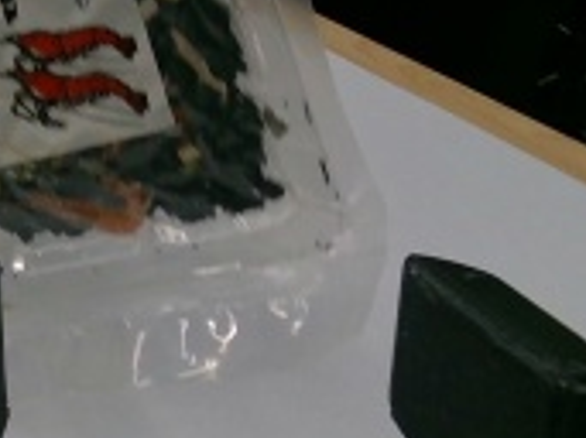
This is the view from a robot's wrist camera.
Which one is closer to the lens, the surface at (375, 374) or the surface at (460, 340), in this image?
In the comparison between the surface at (375, 374) and the surface at (460, 340), the closer to the camera is the surface at (460, 340).
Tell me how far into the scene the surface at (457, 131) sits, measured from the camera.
The camera sees the surface at (457, 131) at a depth of 48.9 centimetres.
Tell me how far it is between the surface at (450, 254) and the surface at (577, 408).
The estimated distance from the surface at (577, 408) to the surface at (450, 254) is 31.8 centimetres.
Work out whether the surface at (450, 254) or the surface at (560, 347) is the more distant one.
Comparing how far the surface at (450, 254) and the surface at (560, 347) are from the camera, the farther is the surface at (450, 254).
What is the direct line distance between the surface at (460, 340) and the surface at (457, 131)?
The surface at (460, 340) and the surface at (457, 131) sit about 41.3 centimetres from each other.
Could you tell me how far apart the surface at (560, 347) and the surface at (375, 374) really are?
In the real scene, the surface at (560, 347) and the surface at (375, 374) are separated by 24.0 centimetres, point to point.
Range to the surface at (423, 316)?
The depth of the surface at (423, 316) is 9.7 centimetres.
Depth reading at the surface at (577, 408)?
From the lens, the surface at (577, 408) is about 7.4 centimetres away.
